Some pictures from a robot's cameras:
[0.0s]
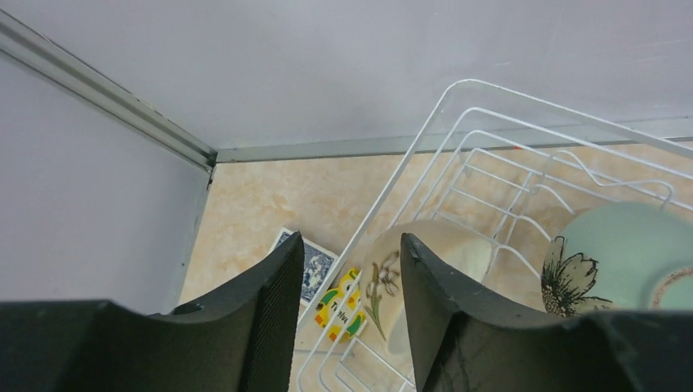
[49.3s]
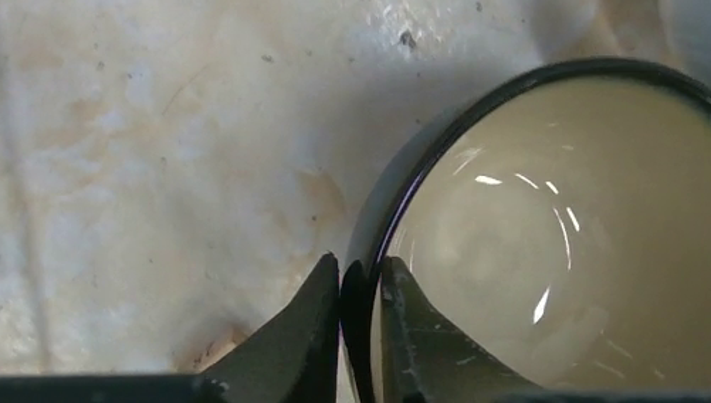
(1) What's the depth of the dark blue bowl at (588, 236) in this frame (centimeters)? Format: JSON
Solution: {"value_cm": 19.3}
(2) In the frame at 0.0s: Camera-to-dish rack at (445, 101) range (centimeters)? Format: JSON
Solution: {"value_cm": 34.0}
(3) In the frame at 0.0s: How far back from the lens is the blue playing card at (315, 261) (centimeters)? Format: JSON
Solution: {"value_cm": 40.2}
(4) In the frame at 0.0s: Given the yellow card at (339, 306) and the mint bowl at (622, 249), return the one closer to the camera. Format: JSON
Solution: {"value": "mint bowl"}
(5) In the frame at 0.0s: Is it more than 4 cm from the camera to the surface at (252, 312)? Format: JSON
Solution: {"value": true}
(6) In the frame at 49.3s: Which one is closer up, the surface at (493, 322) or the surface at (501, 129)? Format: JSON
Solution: {"value": "surface at (501, 129)"}
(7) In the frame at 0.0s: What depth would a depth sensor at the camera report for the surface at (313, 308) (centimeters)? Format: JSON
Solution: {"value_cm": 38.1}
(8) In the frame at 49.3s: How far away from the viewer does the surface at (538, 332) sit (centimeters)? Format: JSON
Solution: {"value_cm": 20.3}
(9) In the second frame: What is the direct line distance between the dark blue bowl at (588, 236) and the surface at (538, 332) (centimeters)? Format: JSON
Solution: {"value_cm": 3.6}
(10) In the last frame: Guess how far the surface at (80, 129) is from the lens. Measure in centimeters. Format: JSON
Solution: {"value_cm": 18.1}
